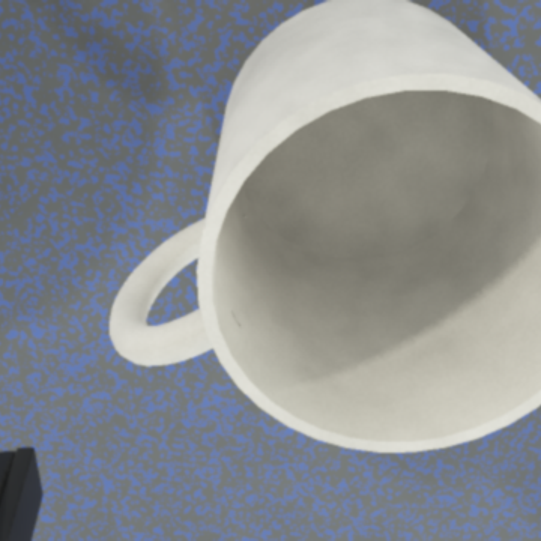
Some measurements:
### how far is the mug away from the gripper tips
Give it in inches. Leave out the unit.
6.3

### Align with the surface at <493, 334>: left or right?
right

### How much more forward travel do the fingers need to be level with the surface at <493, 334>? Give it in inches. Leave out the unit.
3.2

